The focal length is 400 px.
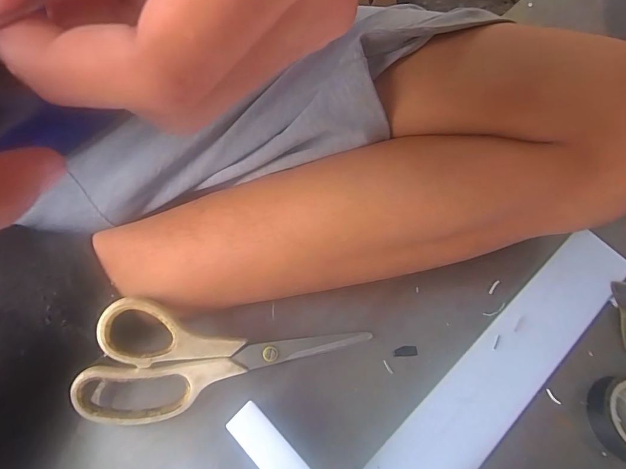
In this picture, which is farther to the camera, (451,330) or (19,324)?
(451,330)

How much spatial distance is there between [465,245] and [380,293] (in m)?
0.075

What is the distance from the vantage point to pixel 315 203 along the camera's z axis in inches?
9.79

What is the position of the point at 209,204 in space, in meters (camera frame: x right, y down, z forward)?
(-0.071, -0.021, 0.277)

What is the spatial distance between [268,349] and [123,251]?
117 millimetres

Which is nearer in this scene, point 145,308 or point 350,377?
point 145,308

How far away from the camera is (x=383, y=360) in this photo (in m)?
0.291

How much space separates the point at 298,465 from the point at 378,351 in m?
0.095

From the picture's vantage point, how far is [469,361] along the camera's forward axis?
11.49 inches

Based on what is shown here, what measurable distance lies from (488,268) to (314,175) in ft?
0.568

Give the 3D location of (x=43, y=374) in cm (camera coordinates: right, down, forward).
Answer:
(-15.9, 8.2, 24.5)

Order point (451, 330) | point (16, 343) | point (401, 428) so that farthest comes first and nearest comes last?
point (451, 330), point (401, 428), point (16, 343)

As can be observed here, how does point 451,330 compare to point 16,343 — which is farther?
point 451,330

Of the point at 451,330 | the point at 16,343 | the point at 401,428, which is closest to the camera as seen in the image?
the point at 16,343

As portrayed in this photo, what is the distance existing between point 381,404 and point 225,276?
0.445 ft

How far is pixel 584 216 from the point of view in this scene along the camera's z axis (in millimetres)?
257

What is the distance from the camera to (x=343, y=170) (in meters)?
0.251

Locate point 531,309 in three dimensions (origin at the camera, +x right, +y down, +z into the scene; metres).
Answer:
(0.165, 0.056, 0.303)

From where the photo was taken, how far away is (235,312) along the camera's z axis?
0.295 meters

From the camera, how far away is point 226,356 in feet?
0.881

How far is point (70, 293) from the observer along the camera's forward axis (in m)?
0.255

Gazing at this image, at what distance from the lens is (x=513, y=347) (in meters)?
0.295

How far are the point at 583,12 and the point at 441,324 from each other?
1.546 feet
